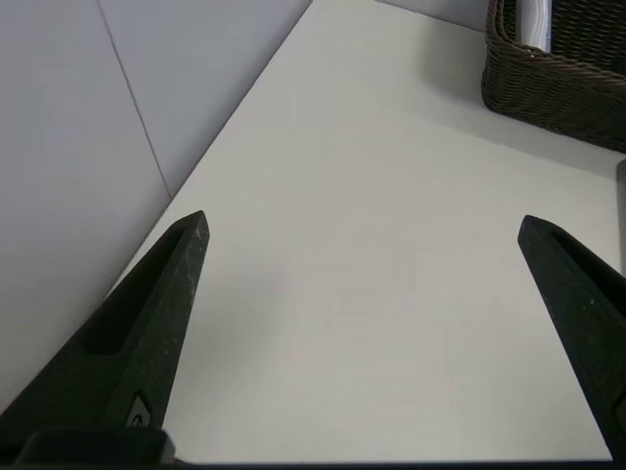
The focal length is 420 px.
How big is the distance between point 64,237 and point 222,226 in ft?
0.404

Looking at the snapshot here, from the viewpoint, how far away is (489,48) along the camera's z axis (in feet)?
1.352

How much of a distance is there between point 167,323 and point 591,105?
1.577ft

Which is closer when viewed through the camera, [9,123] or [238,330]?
[9,123]

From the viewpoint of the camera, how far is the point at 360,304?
34.7 cm

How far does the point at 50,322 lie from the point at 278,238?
0.182 meters

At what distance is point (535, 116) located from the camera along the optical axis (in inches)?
18.23

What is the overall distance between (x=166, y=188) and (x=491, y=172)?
12.92 inches

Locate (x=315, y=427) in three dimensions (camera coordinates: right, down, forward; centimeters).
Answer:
(0.2, 13.6, 29.6)

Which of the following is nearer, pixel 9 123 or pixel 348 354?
pixel 9 123

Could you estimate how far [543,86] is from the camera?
0.416 meters

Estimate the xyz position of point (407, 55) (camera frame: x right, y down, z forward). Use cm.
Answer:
(12.1, -22.7, 52.9)

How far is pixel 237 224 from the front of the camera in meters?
0.380

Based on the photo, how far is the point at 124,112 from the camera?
30.8 cm

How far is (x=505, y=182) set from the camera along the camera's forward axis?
0.428 metres

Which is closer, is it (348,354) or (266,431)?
(266,431)

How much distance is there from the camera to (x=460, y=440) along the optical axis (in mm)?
296
